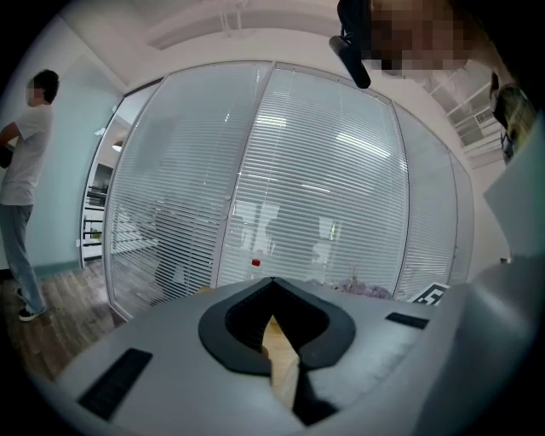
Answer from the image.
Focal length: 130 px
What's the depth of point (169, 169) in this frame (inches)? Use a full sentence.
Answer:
Along the camera's viewing axis, point (169, 169) is 23.4 in out.
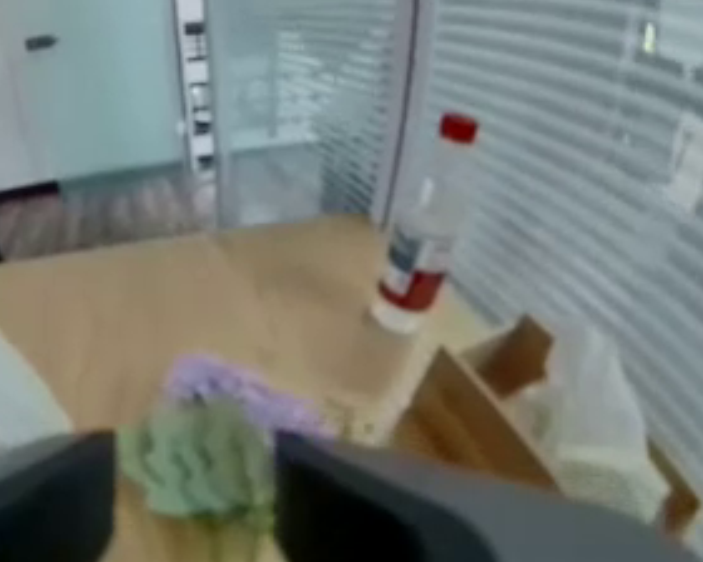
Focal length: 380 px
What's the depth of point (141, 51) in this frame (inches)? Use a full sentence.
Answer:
Along the camera's viewing axis, point (141, 51) is 67.8 in out.
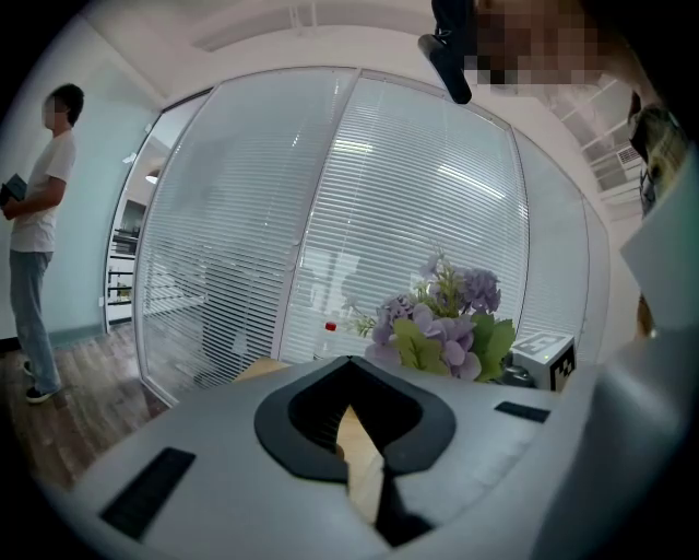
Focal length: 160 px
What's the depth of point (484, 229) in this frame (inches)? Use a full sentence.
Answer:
Along the camera's viewing axis, point (484, 229) is 22.9 in out.
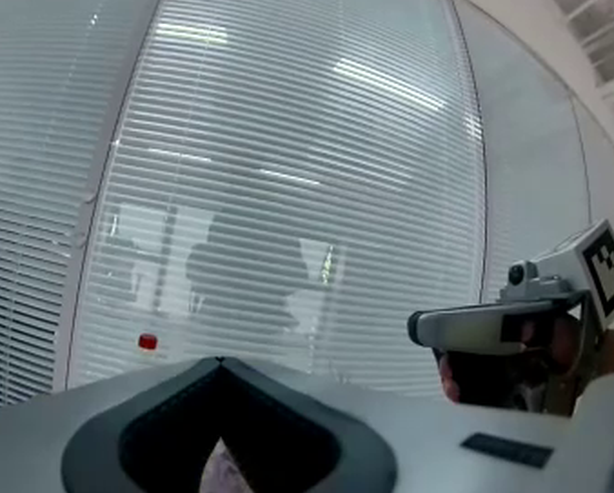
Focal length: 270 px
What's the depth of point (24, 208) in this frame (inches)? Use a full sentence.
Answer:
Along the camera's viewing axis, point (24, 208) is 14.6 in out.
